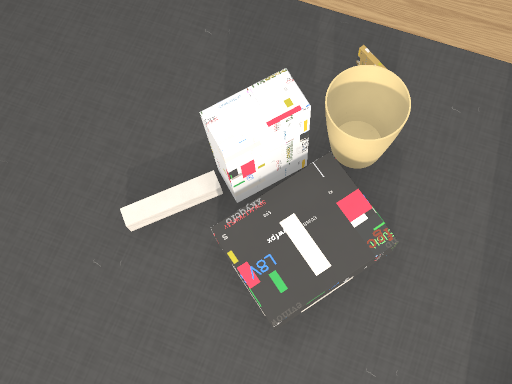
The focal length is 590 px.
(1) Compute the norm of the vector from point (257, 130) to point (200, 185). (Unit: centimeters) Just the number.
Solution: 14
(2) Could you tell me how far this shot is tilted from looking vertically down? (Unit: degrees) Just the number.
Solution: 19
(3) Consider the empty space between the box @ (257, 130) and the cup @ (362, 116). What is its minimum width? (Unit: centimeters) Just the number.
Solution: 2
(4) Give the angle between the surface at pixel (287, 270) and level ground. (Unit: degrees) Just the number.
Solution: 0
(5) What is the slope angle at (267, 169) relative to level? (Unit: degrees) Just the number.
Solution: 90
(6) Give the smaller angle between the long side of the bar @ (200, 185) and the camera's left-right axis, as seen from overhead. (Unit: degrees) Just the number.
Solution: 23
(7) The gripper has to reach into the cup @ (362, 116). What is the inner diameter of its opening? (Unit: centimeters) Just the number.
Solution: 8
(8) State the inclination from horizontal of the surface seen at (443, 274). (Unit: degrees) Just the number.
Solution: 0
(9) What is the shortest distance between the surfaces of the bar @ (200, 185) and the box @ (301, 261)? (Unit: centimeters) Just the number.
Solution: 4
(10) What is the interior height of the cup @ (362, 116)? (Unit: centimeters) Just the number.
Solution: 10
